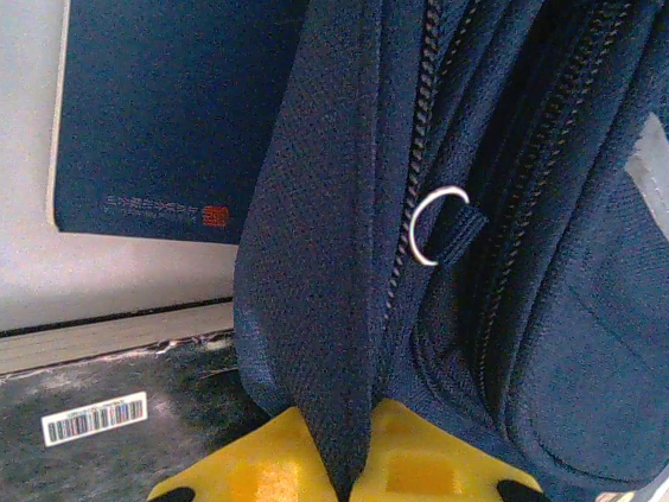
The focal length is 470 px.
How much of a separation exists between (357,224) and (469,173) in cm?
5.8

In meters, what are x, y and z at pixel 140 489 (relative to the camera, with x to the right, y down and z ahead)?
(-0.060, 0.074, 0.143)

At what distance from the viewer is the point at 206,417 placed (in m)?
0.145

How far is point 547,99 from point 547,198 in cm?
2.4

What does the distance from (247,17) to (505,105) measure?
0.220ft

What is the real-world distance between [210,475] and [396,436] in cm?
3.0

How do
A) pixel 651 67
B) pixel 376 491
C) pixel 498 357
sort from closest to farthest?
pixel 376 491 → pixel 651 67 → pixel 498 357

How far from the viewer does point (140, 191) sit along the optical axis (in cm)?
11.6

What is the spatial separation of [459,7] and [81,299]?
0.383ft

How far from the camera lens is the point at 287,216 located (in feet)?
0.284

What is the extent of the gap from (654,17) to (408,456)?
0.108 metres

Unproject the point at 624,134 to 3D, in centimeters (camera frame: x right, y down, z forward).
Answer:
(6.8, -2.7, 10.8)

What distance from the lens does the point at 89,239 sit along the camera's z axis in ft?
0.396

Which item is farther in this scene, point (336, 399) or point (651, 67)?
point (651, 67)

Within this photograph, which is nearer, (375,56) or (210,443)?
(375,56)

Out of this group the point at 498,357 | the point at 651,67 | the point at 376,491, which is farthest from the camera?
the point at 498,357

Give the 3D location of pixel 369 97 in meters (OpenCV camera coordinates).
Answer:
(0.005, -0.024, 0.073)

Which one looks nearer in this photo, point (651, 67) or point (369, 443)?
point (369, 443)

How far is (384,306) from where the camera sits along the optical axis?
9.8 centimetres

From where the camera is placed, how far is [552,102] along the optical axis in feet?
0.363

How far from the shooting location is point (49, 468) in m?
0.124

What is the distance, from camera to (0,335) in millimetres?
119

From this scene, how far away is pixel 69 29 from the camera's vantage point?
3.87 inches
